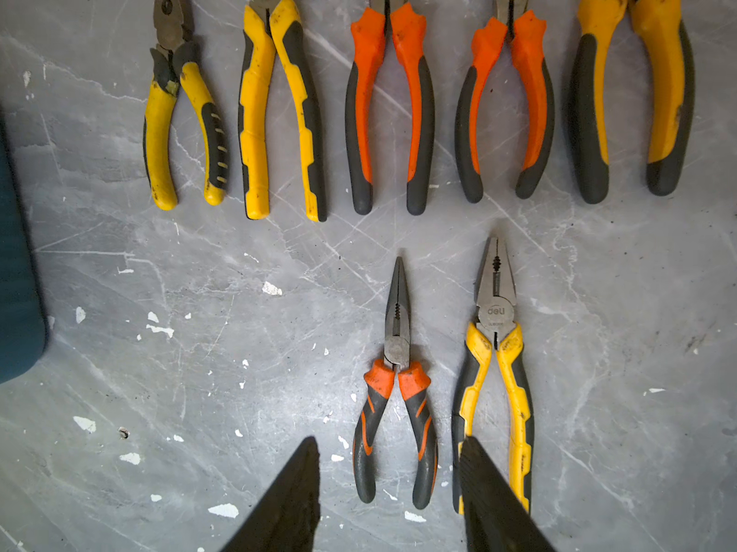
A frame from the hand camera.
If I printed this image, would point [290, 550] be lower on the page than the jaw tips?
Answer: Yes.
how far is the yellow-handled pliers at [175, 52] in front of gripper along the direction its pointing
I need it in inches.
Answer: I'd say 6.9 inches.
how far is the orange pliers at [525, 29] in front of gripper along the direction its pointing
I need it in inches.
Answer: I'd say 5.6 inches.
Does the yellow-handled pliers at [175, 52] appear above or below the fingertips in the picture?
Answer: The yellow-handled pliers at [175, 52] appears above the fingertips in the picture.
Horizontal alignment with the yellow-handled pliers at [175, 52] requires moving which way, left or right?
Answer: It's left for the yellow-handled pliers at [175, 52].
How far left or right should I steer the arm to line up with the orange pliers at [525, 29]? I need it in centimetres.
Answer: Approximately 7.5 centimetres right.
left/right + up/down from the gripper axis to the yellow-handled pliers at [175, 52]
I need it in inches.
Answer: Shift 5.4 inches left and 4.7 inches up.
